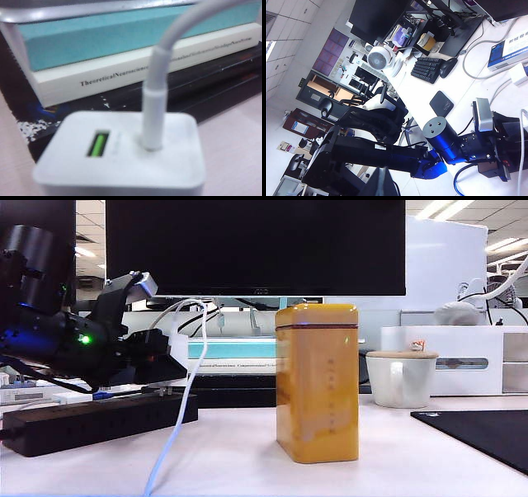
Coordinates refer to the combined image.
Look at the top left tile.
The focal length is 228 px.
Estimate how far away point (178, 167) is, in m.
0.07
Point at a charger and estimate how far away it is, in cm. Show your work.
Pixel: (123, 171)
Endpoints: (33, 176), (204, 176)
Apparent size = 204 - 33 = 171 px
True size: about 4.7 cm
Distance = focal length * true size / apparent size = 228 * 4.7 / 171 = 6.3 cm
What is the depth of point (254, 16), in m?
0.27
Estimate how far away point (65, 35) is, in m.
0.15
